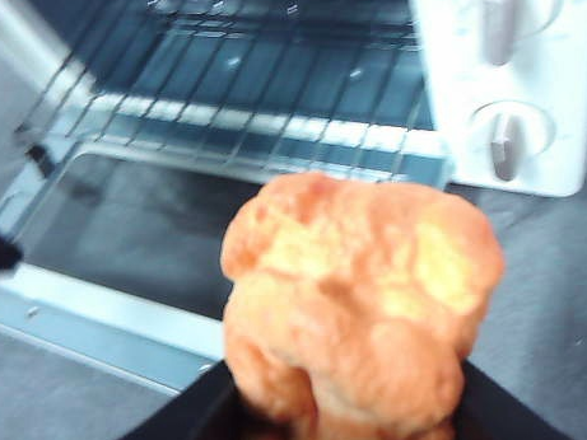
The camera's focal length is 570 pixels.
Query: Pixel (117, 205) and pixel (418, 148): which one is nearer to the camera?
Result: Pixel (418, 148) is closest.
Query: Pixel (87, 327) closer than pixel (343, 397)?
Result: No
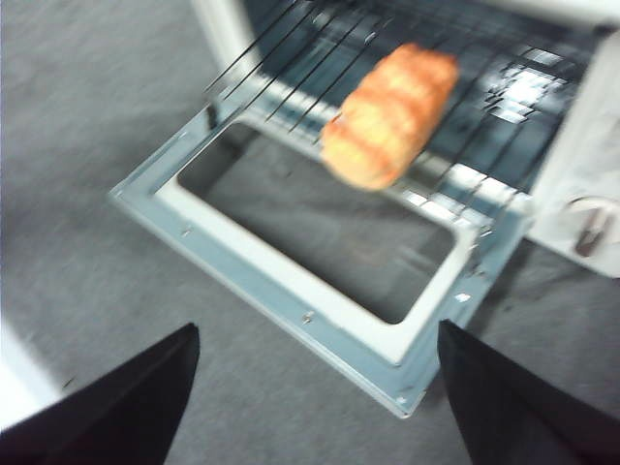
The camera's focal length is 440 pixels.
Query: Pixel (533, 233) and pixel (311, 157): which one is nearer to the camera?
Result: Pixel (533, 233) is closest.
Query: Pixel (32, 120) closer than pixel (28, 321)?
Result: No
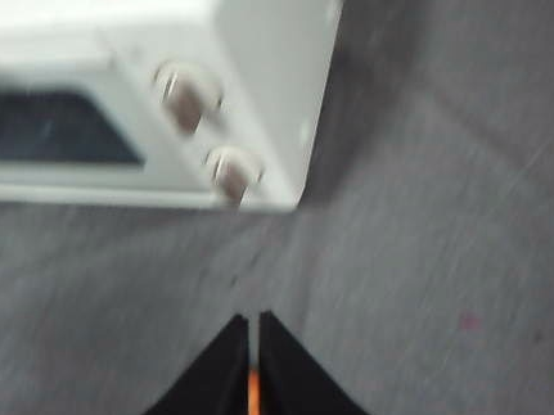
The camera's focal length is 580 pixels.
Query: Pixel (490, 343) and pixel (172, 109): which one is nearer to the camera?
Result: Pixel (172, 109) is closest.
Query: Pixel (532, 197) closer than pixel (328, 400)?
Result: No
